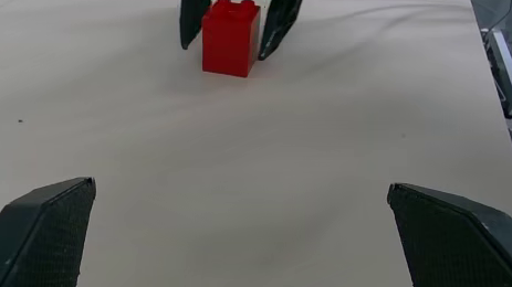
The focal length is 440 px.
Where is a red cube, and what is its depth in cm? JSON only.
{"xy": [230, 23], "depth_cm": 28.0}
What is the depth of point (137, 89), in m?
0.288
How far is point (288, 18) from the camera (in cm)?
29.8
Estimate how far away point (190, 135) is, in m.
0.248
